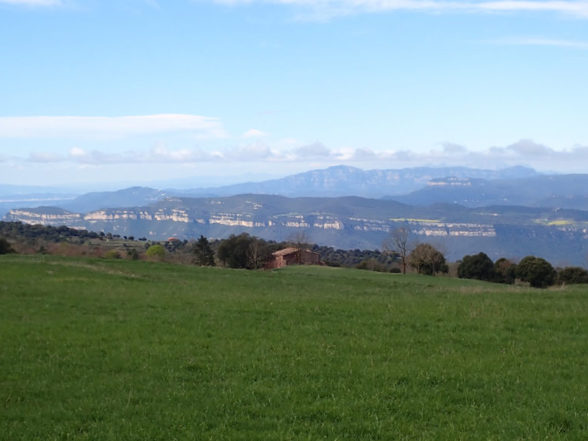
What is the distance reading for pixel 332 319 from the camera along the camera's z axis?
17.7 meters

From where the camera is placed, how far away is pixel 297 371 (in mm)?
11668

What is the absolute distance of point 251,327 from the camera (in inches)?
647

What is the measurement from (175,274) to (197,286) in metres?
8.39

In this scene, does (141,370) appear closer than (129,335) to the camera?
Yes

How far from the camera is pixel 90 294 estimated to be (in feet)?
75.4

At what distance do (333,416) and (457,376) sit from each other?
3222 mm

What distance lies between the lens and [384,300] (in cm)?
2254

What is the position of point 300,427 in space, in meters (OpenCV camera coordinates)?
(0.10, 3.22, 8.86)

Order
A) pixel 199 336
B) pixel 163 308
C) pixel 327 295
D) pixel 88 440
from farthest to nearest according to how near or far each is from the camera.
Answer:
pixel 327 295 → pixel 163 308 → pixel 199 336 → pixel 88 440

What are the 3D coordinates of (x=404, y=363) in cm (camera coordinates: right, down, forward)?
(240, 310, 1227)

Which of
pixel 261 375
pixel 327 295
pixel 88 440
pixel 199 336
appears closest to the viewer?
pixel 88 440

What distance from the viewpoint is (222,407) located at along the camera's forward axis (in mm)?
9713

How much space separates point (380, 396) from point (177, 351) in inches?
212

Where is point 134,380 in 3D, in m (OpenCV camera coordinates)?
(-3.14, 3.15, 11.35)

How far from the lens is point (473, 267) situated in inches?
2766

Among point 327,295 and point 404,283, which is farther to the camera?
point 404,283

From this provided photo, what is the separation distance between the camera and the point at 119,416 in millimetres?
9419

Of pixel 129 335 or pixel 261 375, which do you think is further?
pixel 129 335

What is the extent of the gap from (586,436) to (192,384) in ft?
22.5

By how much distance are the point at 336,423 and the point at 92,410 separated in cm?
412

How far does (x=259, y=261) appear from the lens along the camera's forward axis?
77.1m

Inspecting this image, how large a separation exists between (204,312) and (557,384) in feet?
37.3
